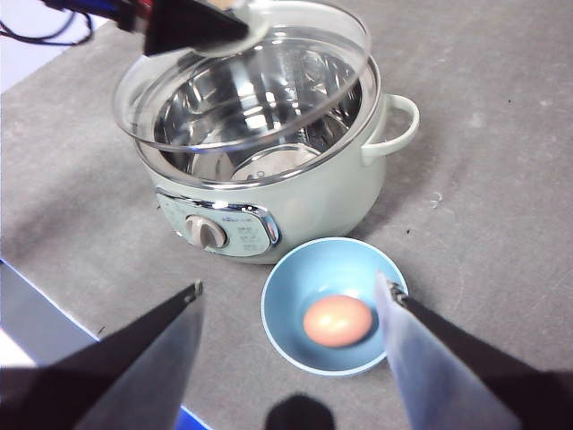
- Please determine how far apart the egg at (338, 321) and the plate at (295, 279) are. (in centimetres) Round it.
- 6cm.
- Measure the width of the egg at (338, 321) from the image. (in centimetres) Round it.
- 6cm.
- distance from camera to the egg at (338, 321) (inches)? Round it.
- 13in.
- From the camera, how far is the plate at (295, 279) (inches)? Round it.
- 15in.
